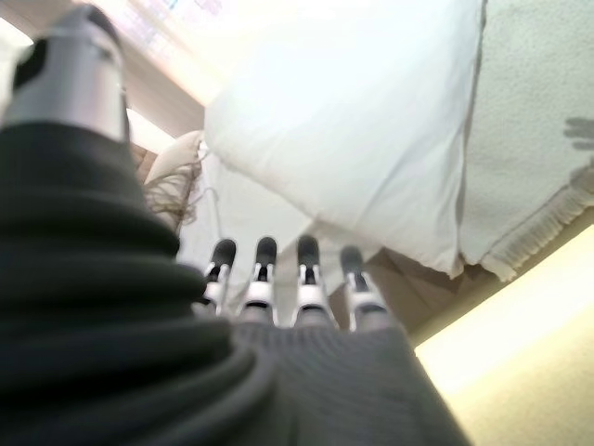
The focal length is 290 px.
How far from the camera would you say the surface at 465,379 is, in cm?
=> 58.3 cm
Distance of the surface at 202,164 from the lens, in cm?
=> 146.3 cm
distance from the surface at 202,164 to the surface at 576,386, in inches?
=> 55.1 in
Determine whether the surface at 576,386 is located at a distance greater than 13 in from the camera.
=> yes
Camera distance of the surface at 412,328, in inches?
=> 20.7 in
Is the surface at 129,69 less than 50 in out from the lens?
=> no
